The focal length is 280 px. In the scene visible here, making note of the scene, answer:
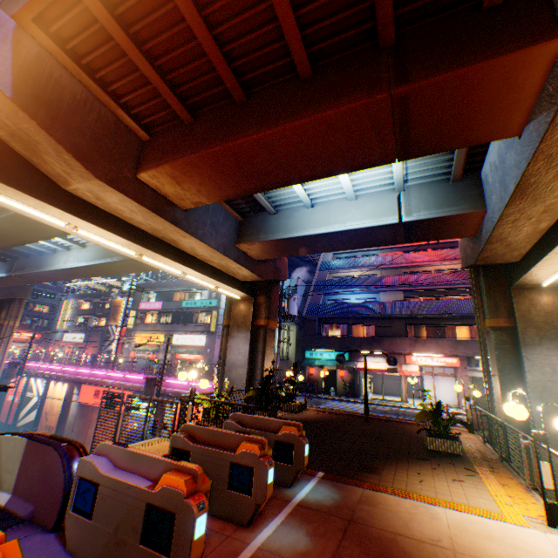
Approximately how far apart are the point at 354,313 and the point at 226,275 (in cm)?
1615

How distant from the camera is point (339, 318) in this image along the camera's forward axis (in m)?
28.3

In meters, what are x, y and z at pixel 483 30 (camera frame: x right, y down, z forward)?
(3.66, -4.46, 5.00)

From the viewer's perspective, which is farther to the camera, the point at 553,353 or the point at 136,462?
the point at 553,353

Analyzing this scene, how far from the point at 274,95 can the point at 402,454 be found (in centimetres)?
1090

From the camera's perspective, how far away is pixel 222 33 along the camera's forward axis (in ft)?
20.2

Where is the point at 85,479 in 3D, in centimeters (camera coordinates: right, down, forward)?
(-266, 277, 384)

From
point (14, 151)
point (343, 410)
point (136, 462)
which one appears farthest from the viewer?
point (343, 410)

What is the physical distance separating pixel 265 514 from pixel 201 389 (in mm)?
16937

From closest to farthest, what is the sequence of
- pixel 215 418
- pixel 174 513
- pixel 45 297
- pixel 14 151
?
pixel 174 513
pixel 14 151
pixel 215 418
pixel 45 297

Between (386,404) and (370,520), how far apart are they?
20149 millimetres

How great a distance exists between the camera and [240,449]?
4805 mm

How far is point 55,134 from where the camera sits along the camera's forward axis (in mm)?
6488

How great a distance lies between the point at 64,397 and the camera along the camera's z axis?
2498 cm

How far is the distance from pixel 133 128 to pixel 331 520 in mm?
10711

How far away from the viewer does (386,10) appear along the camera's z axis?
17.1 feet

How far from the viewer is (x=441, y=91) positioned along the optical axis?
5332 millimetres

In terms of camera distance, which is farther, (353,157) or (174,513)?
(353,157)

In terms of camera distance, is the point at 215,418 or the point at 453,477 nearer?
the point at 453,477

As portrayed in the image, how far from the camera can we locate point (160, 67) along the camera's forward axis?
6996 mm

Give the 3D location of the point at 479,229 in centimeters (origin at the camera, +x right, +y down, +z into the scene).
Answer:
(716, -175, 994)

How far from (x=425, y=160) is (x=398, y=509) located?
31.1ft

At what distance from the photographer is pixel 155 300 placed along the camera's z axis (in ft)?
132
